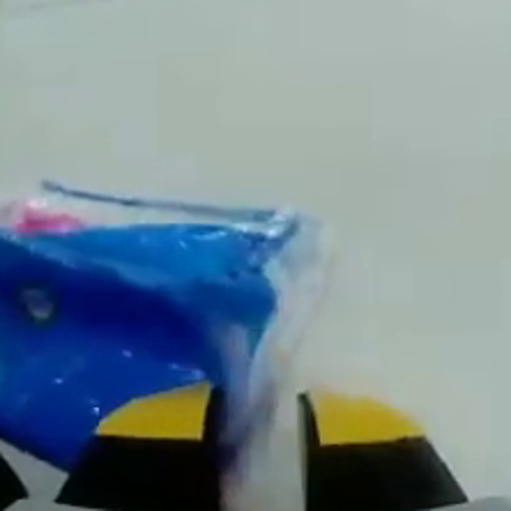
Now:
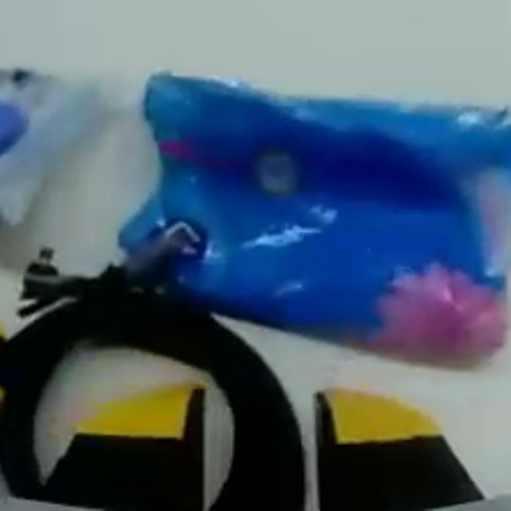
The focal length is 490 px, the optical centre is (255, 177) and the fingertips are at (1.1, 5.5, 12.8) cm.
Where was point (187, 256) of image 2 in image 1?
out of view
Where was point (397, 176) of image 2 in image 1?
[138, 308]
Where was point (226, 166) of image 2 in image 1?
out of view
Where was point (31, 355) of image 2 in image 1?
out of view
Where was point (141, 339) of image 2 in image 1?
out of view
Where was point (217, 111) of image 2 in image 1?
out of view
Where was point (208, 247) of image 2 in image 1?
out of view
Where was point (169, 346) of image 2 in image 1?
out of view
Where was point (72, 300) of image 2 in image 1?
out of view
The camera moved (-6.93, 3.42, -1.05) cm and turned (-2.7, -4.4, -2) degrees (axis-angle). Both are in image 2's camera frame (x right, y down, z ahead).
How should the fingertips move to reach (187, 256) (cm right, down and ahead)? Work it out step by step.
In image 1: out of view, so can't triangulate
Depth by eye ≈ 16.1 cm
Right of the camera = (x − centre x) × depth ÷ focal length = (187 − 255) × 16.1 ÷ 490 = -2.2 cm
Down from the camera = (y − centre y) × depth ÷ focal length = (256 − 177) × 16.1 ÷ 490 = 2.6 cm
From the fingertips = (right, down, depth) − fingertips = (-2.2, 2.6, 16.1) − (1.1, 5.5, 12.8) = (-3.3, -2.9, 3.3) cm
Would closing now pinch that exact spot? no
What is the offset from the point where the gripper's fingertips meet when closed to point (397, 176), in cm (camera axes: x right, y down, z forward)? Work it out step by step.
In image 1: (138, 308)
Lens distortion: small
Corrected for the turn = (138, 308) rotated by (2.7, 4.4, 2) degrees = (174, 278)
Disparity in x = 174 − 397 = -223 px
Pixels from centre = 174 − 255 = -81 px
Depth = (focal length × move right − pixels from centre × move ahead) ÷ disparity = (490 × (-6.93) − (-81) × (-1.05)) ÷ (-223) = (-3395.7 − 85.05) ÷ (-223) = -3480.75 ÷ (-223) = 15.6 cm
Right of the camera ≈ 4.7 cm
Down from the camera ≈ -0.1 cm
From the fingertips = (right, down, depth) − fingertips = (4.7, -0.1, 15.6) − (1.1, 5.5, 12.8) = (3.6, -5.6, 2.8) cm
Would closing now pinch that exact spot? no
